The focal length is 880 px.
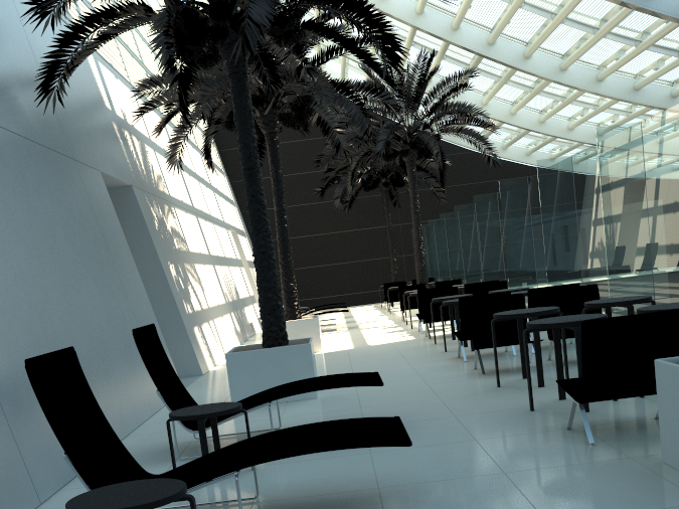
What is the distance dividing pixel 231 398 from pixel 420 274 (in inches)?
562

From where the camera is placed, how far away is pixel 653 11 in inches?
657

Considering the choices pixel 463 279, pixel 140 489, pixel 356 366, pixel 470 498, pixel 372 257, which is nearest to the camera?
pixel 140 489

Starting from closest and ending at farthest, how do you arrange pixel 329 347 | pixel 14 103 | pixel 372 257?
pixel 14 103 < pixel 329 347 < pixel 372 257

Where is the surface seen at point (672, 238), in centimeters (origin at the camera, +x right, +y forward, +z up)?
(352, 943, 15)

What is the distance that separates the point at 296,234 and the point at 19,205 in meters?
26.9

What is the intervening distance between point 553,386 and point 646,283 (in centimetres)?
208

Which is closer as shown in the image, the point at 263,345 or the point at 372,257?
the point at 263,345

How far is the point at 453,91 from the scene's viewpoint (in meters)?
22.9

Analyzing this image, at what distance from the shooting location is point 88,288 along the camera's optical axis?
962 centimetres

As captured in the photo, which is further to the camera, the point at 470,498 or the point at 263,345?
the point at 263,345

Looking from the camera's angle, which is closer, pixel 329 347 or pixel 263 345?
pixel 263 345

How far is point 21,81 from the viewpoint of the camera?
10.2 m

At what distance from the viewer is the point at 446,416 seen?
7.83 metres

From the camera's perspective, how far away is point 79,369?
5554 mm

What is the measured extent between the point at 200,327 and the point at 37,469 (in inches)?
375

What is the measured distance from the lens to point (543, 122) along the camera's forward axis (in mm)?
28795

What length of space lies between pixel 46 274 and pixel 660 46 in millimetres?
15685

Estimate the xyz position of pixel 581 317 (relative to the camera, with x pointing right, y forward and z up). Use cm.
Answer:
(209, 760, -55)

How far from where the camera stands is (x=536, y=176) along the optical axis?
15121mm

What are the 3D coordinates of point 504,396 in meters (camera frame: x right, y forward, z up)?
(1.63, 8.56, -1.40)

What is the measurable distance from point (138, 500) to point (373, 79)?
68.9ft

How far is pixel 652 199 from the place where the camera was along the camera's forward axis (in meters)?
9.93
